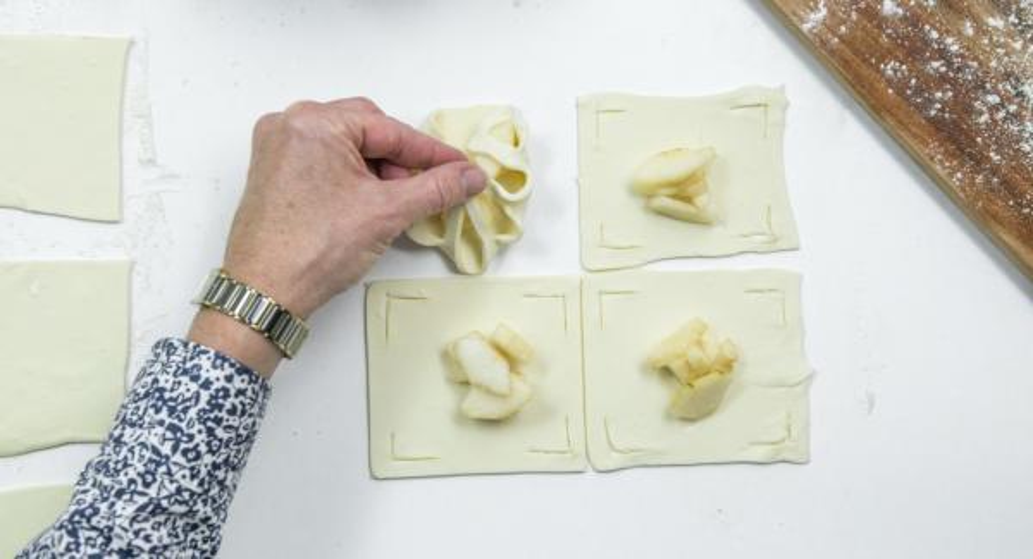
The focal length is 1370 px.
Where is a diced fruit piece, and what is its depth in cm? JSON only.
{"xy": [670, 169], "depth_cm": 72.6}
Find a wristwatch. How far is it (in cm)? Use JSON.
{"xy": [253, 312], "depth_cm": 65.4}
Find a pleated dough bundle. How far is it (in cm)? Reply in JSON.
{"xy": [496, 198], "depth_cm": 72.9}
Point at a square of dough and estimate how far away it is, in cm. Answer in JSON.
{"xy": [648, 391], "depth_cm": 74.7}
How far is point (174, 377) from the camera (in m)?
0.632
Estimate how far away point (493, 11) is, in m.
0.756
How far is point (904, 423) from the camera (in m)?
0.767
